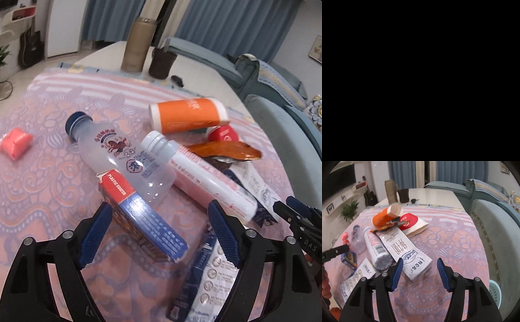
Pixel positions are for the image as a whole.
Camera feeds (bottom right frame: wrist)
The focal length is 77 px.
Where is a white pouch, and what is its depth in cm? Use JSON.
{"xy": [406, 252], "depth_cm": 15.5}
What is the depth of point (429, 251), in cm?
19.3
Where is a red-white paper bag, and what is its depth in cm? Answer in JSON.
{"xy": [412, 222], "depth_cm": 23.0}
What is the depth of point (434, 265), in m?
0.166
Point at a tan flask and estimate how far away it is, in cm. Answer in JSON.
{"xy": [390, 191], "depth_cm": 39.6}
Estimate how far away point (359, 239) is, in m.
0.178
